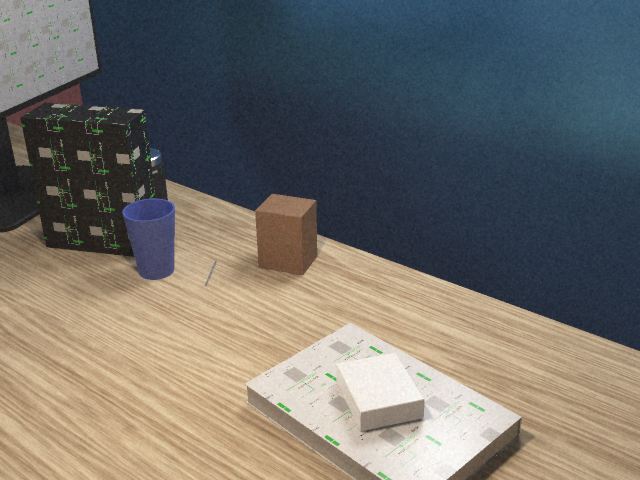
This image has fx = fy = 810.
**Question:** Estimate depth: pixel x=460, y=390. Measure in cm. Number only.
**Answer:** 89

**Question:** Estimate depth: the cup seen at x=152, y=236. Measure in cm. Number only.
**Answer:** 111

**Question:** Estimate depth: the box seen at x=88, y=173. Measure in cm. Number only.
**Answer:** 116

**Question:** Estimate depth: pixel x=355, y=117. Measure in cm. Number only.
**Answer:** 155

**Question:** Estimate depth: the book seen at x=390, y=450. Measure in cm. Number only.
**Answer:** 81

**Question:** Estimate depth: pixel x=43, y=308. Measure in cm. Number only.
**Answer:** 109

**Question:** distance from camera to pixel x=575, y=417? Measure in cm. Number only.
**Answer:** 89

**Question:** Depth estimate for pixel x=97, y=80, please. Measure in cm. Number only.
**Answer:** 203

